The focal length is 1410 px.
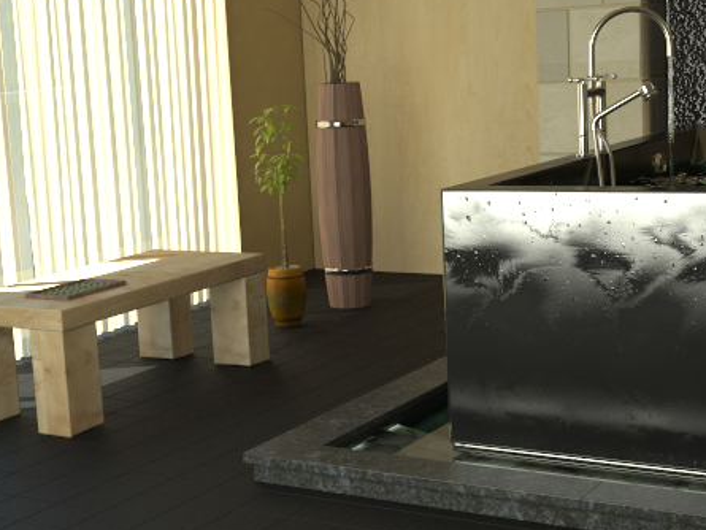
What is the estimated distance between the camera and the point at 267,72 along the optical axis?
6.84m

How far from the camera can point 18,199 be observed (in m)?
5.33

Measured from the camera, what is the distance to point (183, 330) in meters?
5.34

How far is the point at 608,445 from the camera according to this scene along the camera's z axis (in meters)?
3.66

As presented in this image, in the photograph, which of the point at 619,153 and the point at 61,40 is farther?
the point at 61,40

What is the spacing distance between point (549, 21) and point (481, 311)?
103 inches

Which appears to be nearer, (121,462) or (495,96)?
(121,462)

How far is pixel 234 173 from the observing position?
6565 millimetres

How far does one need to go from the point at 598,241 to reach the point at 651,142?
1486mm

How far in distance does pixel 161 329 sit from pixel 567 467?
2.04 meters

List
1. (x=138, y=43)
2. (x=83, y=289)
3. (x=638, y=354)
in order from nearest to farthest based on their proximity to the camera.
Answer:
(x=638, y=354) → (x=83, y=289) → (x=138, y=43)

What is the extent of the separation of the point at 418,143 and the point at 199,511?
359 centimetres

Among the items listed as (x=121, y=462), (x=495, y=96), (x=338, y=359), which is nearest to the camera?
(x=121, y=462)

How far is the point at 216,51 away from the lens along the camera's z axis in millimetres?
6416

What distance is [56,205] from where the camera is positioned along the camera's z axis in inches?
218

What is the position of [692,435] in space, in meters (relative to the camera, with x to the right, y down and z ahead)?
(0.84, 0.42, 3.55)

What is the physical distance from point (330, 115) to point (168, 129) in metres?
0.71

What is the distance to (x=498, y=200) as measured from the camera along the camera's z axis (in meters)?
3.71

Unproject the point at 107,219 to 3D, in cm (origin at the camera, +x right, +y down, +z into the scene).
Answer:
(-102, -19, 580)

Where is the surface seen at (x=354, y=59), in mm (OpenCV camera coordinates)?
(5, -1013, 6966)

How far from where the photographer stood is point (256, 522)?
3.45 meters

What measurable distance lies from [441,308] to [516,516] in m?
2.68

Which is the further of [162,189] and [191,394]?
[162,189]
